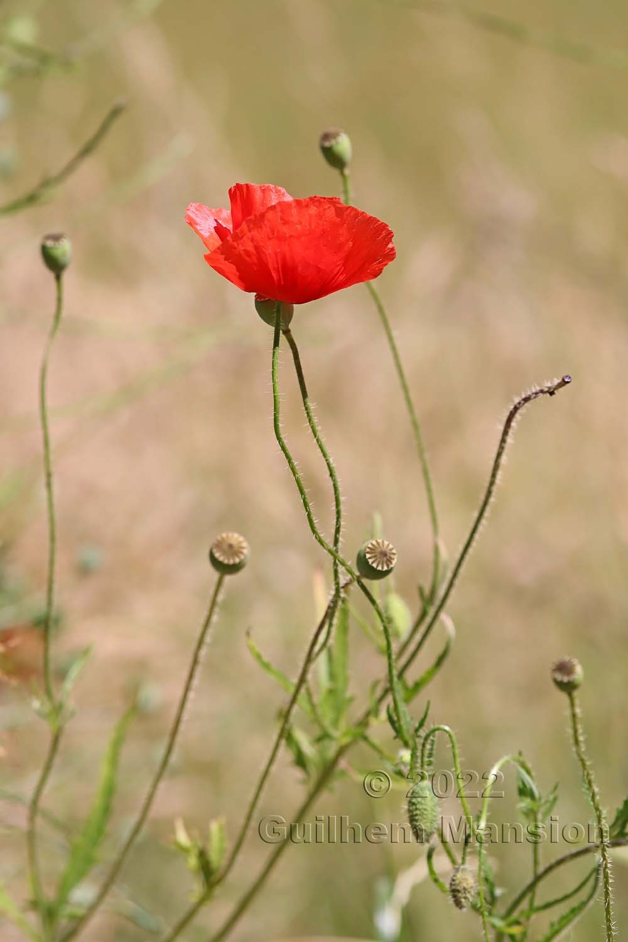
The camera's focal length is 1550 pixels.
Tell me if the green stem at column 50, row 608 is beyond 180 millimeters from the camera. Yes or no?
yes

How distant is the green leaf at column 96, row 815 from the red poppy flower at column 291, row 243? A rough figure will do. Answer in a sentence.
Going straight from the red poppy flower at column 291, row 243 to the green leaf at column 96, row 815 covers 208 millimeters.

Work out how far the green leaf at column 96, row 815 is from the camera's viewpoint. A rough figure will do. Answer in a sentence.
The depth of the green leaf at column 96, row 815 is 488 millimeters.

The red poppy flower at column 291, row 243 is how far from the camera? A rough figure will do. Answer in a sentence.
The red poppy flower at column 291, row 243 lies at roughly 378 millimeters from the camera.

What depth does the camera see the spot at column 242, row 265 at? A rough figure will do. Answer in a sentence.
The range from the camera to the spot at column 242, row 265 is 381 millimeters.

